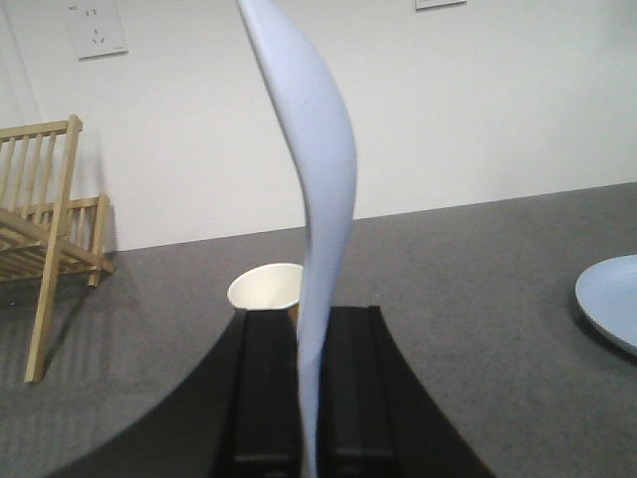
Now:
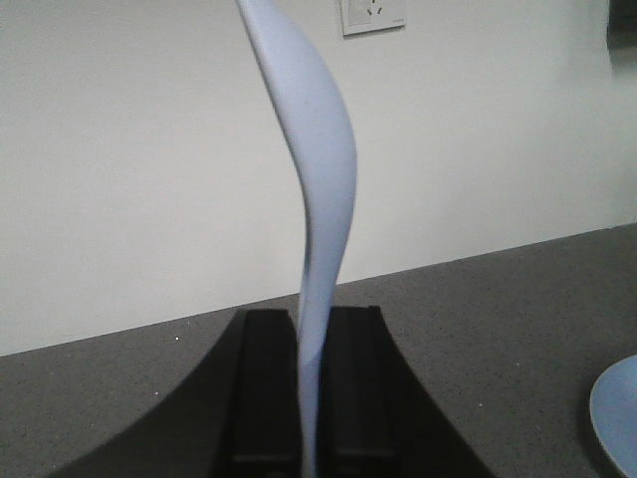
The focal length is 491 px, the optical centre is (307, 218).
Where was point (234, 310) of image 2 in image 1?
hidden
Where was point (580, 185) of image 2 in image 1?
[618, 142]
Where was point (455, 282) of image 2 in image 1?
[496, 215]
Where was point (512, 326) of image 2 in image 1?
[536, 244]
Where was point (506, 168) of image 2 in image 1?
[550, 124]
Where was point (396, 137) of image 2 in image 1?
[455, 94]
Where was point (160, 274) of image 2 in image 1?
[262, 194]
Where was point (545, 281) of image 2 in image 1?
[574, 217]
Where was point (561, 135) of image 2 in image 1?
[602, 97]
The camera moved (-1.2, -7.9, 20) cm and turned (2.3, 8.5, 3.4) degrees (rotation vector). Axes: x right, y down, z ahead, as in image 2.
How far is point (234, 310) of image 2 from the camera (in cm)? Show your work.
Same point in image 1: hidden, so can't triangulate
Estimated depth ≈ 73.5 cm
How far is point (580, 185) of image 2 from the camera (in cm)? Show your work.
Same point in image 1: (618, 142)
Lens distortion: small
With the camera's turn undone = (618, 142) rotated by (-2.3, -8.5, -3.4) degrees = (519, 152)
Disparity in x = 519 - 580 = -61 px
Pixels from centre = 519 - 307 = 212 px
Depth = (focal length · move right - pixels from centre · move ahead) / disparity = (491 · (-1.2) - 212 · 20) / (-61) = (-589.2 - 4240) / (-61) = -4829.2 / (-61) = 79.2 cm
